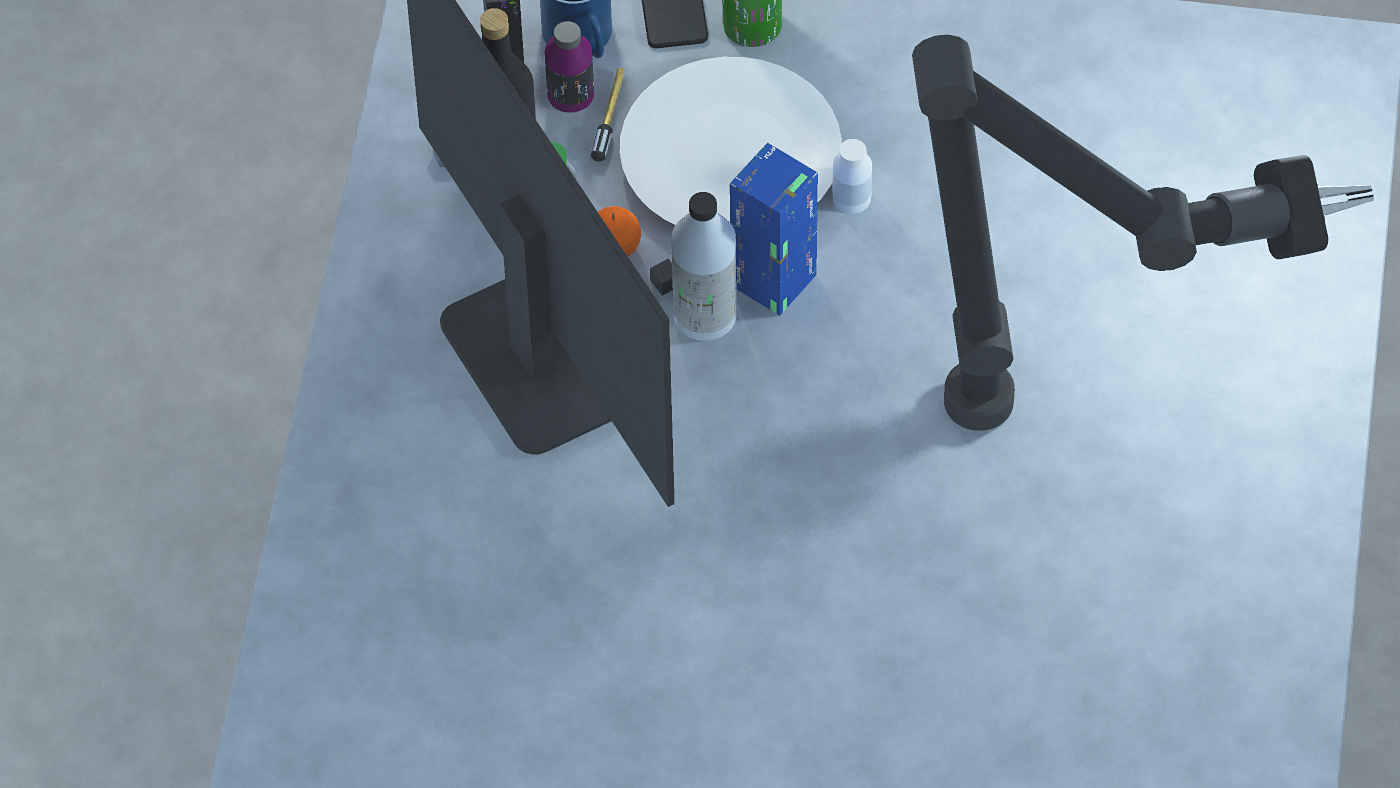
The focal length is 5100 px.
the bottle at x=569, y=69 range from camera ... 5.7 m
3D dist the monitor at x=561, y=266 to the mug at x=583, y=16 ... 0.5 m
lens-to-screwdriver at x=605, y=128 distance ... 5.8 m
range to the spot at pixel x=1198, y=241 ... 5.2 m
